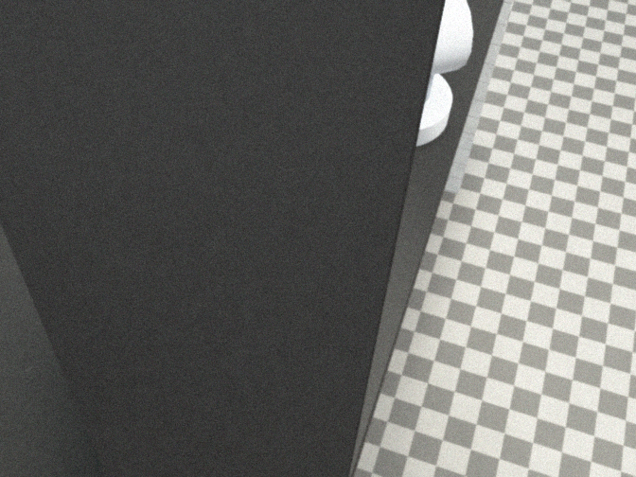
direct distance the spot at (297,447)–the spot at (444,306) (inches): 40.4
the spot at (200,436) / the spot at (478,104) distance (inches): 45.2
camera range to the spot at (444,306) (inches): 60.0
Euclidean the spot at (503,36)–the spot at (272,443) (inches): 68.9
